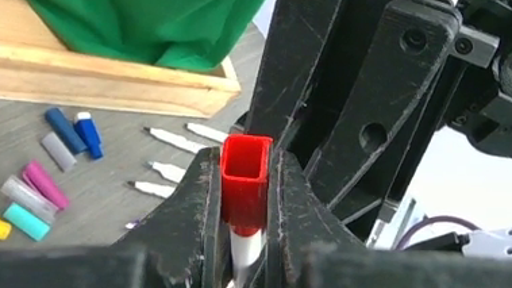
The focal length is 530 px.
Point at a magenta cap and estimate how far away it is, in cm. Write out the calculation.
Pixel: (35, 173)
Opposite edges: (26, 166), (66, 206)
Size in pixels = √((66 - 26)² + (206 - 166)²) = 57 px
Physical size ≈ 4.1 cm
Depth = focal length × physical size / size in pixels = 530 × 4.1 / 57 = 38.1 cm
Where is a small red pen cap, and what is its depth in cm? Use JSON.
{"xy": [245, 153], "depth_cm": 13.2}
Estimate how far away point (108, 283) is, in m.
0.033
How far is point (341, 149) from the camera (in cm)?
17.3
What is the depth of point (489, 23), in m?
0.251
